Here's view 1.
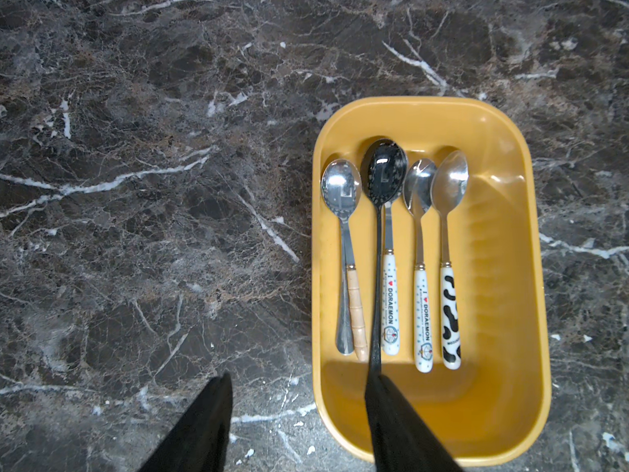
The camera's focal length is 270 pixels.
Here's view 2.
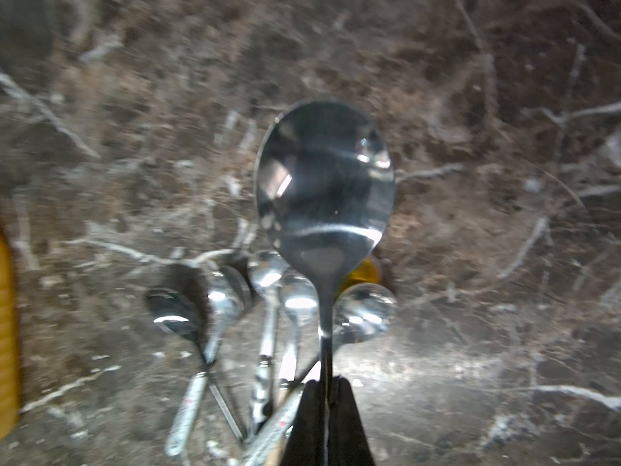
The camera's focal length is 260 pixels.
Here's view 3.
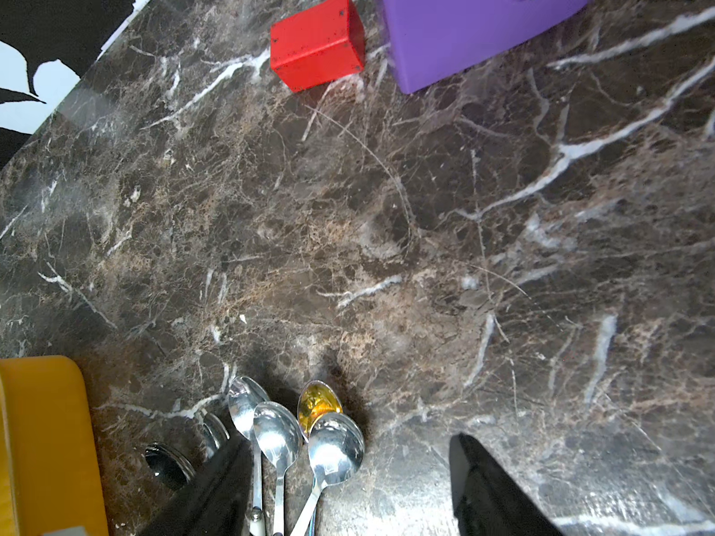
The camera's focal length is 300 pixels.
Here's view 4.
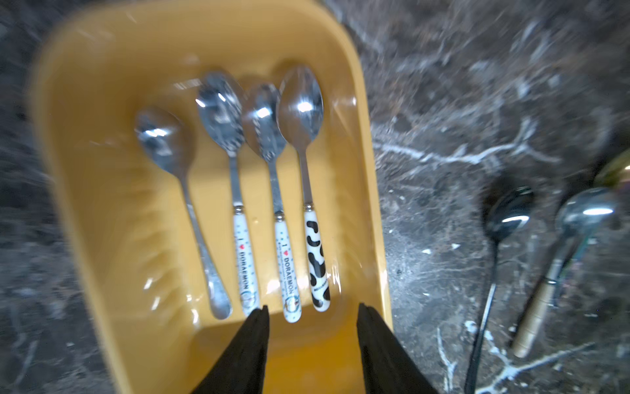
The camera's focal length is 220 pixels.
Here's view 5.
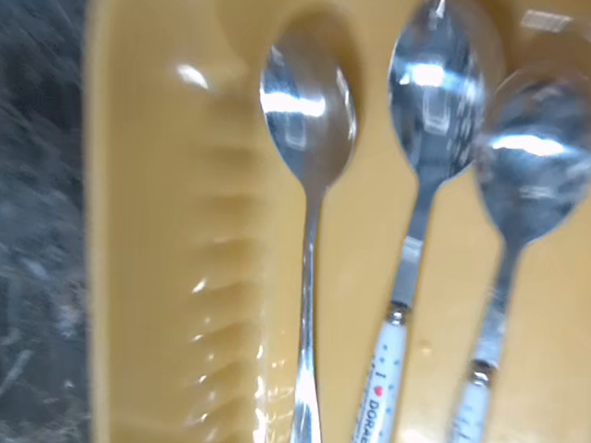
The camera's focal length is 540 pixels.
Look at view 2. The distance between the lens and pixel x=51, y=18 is 9 inches.
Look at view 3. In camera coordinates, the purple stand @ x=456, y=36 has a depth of 6 inches.
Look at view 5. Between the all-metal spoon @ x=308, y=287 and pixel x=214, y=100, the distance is 3 inches.
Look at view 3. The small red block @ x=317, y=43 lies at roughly 8 inches from the camera.
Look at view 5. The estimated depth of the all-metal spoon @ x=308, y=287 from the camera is 8 inches.
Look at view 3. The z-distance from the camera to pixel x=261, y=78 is 10 inches.
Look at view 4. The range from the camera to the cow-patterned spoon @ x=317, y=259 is 7 inches.
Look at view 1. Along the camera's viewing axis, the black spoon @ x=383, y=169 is 10 inches out.
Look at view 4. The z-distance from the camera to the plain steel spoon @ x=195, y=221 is 7 inches.
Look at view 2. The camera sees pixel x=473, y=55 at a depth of 6 inches.
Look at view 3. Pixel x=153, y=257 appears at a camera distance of 11 inches.
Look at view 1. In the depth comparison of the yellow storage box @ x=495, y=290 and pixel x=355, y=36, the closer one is the yellow storage box @ x=495, y=290.
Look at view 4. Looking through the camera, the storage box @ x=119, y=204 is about 6 inches away.
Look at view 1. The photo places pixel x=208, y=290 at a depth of 10 inches.
